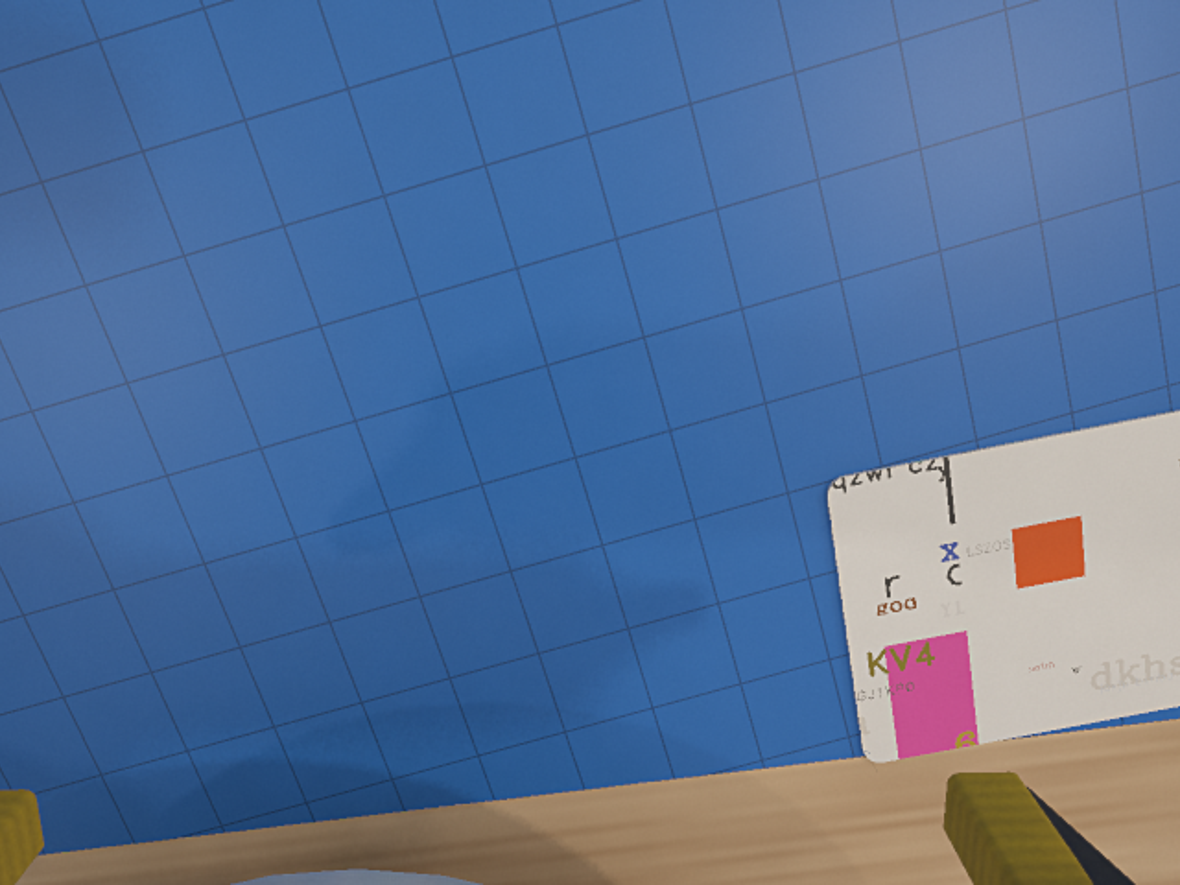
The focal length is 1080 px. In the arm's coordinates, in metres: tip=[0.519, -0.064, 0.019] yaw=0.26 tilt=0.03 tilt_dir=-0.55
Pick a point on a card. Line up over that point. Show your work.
Card: at (1099, 570)
Going straight down, the gripper lands at: (516, 580)
Gap right in the image: about 0.097 m
Gap up in the image: about 0.000 m
Image right, in the arm's axes = (cos(yaw), sin(yaw)) = (cos(0.26), sin(0.26)) = (0.966, 0.257)
Image up, in the arm's axes = (-sin(yaw), cos(yaw)) = (-0.257, 0.966)
Move = gap right * image right + gap up * image up = 0.097 * (0.966, 0.257) + 0.000 * (-0.257, 0.966) = (0.094, 0.025) m
New position = tip + move = (0.519, -0.064) + (0.094, 0.025) = (0.613, -0.039) m
Length of the move = sqrt(0.094^2 + 0.025^2) = 0.097 m
Lined up before moving (within 0.02 m)? 0.097 >= 0.02, so no
